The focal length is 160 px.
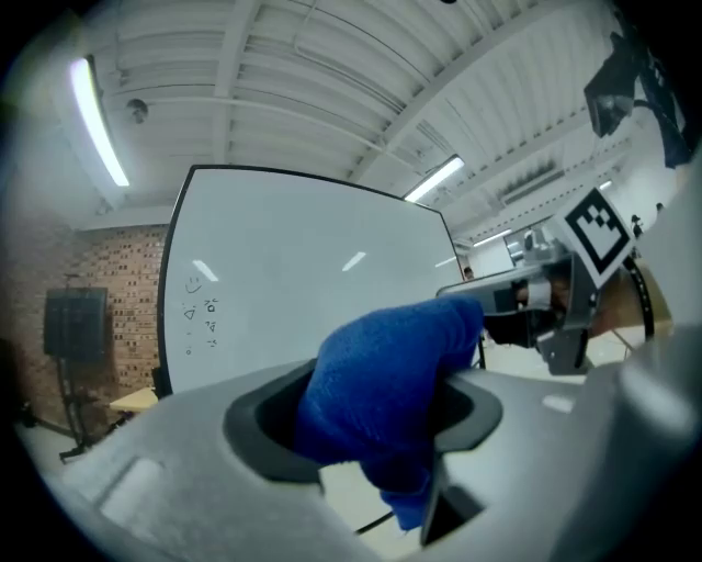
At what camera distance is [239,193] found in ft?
1.21

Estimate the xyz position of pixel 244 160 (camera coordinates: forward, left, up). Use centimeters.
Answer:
(126.0, 116.5, 122.4)

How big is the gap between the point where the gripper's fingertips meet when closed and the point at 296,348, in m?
0.29

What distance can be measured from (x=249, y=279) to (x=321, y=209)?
0.976 ft

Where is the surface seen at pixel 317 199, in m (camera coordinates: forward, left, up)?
(0.487, 0.132, 0.262)

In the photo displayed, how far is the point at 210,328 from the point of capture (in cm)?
26.5

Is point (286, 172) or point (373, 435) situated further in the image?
point (286, 172)

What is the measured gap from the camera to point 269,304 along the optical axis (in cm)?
34.0

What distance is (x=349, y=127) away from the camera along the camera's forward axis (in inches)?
48.36

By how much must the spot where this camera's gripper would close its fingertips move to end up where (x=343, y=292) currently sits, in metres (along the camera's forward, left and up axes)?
(0.327, 0.048, 0.023)

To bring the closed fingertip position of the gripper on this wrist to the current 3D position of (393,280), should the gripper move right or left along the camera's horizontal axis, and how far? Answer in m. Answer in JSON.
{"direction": "right", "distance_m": 0.105}

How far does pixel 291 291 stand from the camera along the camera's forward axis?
0.37m

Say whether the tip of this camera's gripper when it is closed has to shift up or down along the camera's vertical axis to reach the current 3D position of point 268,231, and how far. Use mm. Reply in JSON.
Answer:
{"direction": "up", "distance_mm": 182}

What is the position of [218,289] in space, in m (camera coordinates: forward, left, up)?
(0.294, 0.302, -0.018)

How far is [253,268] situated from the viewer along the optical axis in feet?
1.13

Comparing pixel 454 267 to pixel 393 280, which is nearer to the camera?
pixel 393 280

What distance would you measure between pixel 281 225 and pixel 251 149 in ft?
5.25

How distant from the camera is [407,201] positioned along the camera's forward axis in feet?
2.46

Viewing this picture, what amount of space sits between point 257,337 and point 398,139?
1.80 meters

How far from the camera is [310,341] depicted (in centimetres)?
36.1

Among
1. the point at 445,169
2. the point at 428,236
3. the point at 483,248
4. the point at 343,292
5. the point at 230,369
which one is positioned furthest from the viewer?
the point at 483,248

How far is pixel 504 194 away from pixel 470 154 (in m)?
1.59

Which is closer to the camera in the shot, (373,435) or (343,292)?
(373,435)

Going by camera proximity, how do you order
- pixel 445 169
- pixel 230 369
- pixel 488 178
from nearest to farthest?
pixel 230 369, pixel 445 169, pixel 488 178

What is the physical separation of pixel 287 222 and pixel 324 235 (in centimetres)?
10.7

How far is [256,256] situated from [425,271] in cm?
58.0

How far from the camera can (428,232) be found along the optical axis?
743 mm
